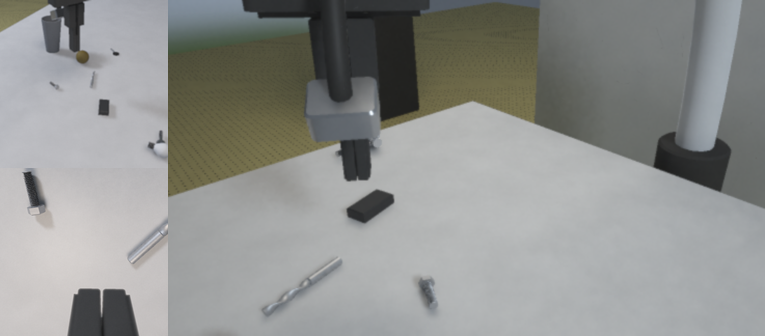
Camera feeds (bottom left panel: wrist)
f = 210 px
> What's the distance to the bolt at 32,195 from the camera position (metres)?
It's roughly 0.166 metres from the lens.
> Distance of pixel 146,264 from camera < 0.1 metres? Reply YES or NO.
NO.
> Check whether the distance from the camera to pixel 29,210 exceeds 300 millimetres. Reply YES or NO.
NO.
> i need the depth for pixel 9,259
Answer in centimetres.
Somewhere near 20.0 centimetres.
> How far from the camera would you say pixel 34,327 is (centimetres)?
Pixel 34,327 sits about 23.5 centimetres away.
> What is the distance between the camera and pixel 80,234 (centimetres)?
18.8 centimetres.
